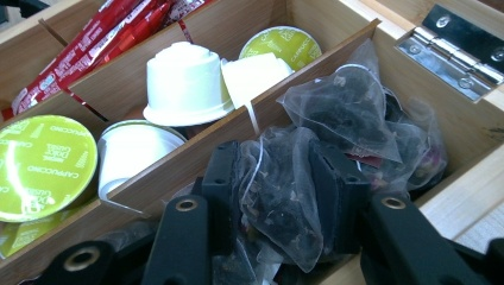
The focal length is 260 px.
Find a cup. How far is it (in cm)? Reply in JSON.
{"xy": [188, 96], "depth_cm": 12.6}
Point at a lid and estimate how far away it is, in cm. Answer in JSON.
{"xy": [48, 144], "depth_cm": 12.4}
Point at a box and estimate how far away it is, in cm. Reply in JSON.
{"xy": [341, 21], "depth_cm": 13.1}
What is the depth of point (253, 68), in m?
0.131
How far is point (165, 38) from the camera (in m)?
0.139
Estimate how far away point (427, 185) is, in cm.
11.0
